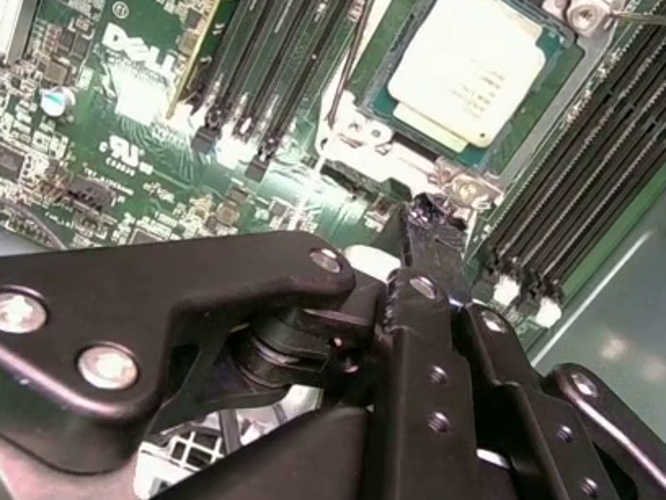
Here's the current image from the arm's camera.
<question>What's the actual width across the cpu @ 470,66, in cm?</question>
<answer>4.3</answer>
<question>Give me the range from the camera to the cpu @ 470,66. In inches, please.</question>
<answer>8.5</answer>
